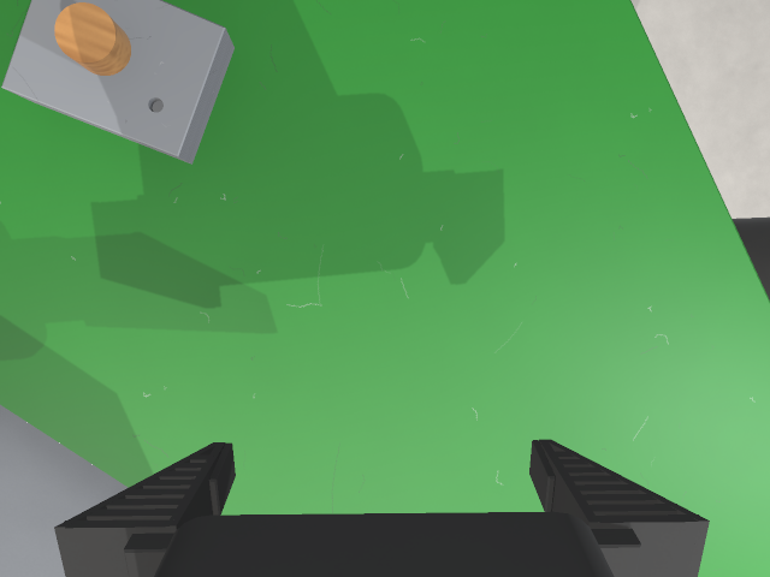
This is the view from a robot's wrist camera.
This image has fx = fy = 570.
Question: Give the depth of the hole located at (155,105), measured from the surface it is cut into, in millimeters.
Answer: 5 mm.

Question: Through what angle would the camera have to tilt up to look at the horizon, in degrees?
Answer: 82 degrees.

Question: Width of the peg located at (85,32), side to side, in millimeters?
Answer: 19 mm.

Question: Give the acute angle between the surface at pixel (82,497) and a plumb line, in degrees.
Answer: 0 degrees.

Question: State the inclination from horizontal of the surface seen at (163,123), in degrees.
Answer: 0 degrees.

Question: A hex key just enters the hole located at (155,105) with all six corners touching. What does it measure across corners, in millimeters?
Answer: 5 mm.

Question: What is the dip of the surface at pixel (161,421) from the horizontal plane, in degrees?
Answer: 0 degrees.

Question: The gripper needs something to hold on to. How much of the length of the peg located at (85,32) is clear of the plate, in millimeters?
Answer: 16 mm.

